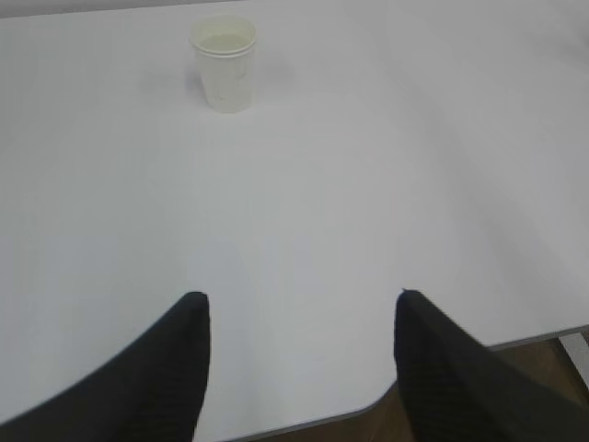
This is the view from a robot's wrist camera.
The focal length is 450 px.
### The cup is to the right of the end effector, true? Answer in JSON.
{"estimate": false}

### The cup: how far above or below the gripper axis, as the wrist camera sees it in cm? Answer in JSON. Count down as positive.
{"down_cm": -4.2}

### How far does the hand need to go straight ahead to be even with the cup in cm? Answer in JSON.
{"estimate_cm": 39.1}

